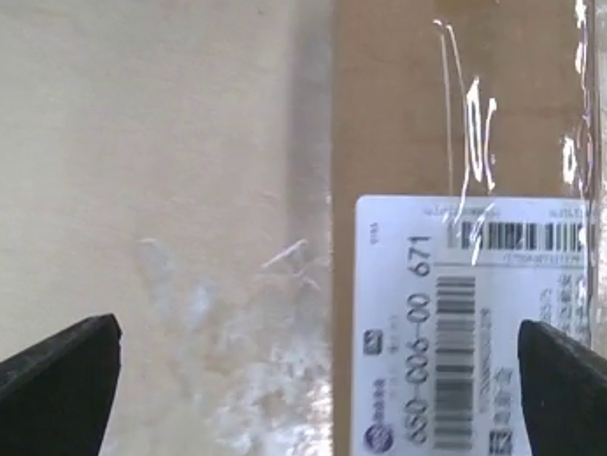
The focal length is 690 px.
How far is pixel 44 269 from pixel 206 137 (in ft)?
0.278

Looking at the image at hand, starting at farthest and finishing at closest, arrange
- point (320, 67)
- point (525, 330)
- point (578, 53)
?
point (320, 67)
point (578, 53)
point (525, 330)

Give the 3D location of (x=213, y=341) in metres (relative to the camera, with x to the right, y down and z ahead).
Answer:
(-0.035, 0.044, 0.271)

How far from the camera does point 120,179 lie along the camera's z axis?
0.278 meters

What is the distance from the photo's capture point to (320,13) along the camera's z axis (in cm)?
26.5

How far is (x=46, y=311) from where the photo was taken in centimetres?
28.3

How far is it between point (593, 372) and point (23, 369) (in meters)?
0.092

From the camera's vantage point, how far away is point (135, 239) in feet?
0.908

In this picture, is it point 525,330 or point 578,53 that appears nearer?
point 525,330

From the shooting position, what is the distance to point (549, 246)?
183 mm

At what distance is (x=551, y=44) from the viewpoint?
0.598 ft

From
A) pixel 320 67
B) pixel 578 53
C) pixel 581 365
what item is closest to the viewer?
pixel 581 365

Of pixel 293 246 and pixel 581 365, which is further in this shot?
pixel 293 246

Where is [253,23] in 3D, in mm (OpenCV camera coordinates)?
(-19, -80, 270)

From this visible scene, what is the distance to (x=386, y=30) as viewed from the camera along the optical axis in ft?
0.621

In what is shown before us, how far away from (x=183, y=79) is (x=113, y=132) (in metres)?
0.035

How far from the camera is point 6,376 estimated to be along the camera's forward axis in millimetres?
110

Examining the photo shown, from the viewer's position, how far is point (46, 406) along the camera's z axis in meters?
0.115

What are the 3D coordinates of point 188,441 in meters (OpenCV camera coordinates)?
(-0.045, 0.084, 0.273)

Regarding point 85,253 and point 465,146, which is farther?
point 85,253

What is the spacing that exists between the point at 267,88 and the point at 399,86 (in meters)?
0.091

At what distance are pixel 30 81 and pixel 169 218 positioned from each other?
8.1cm

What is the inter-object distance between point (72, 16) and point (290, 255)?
131 mm
